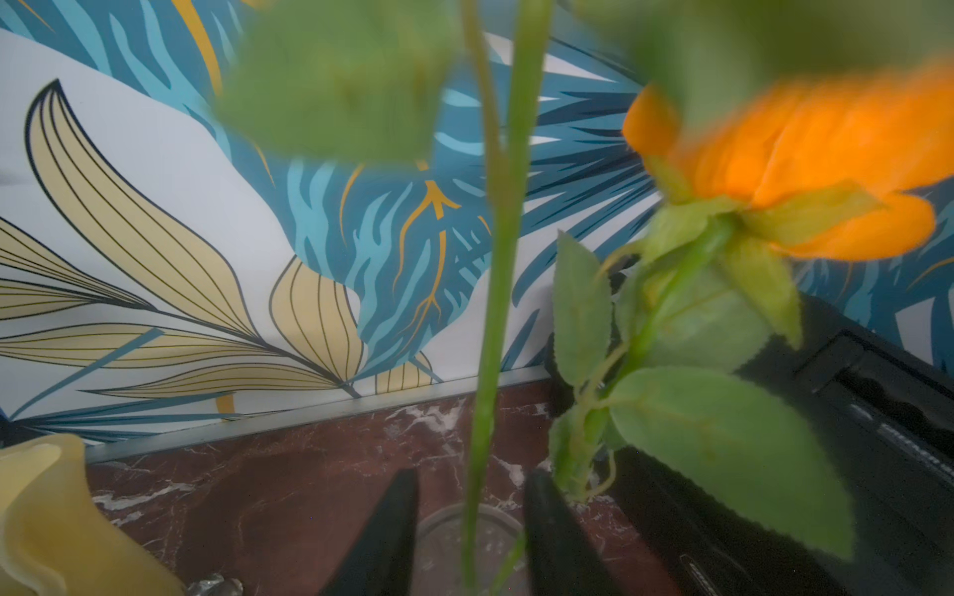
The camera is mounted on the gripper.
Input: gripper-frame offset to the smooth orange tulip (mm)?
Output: 82 to the right, then 85 up, then 14 forward
